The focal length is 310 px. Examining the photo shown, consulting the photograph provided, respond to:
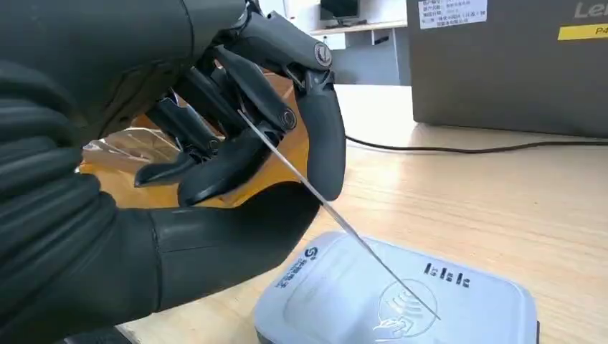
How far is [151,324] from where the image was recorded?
0.641ft

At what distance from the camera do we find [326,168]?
0.126 metres

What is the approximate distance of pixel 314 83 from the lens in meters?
0.130

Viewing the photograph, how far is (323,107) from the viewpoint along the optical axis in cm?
13.0

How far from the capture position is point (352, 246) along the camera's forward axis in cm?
20.2

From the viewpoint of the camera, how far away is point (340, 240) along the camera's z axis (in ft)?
0.687
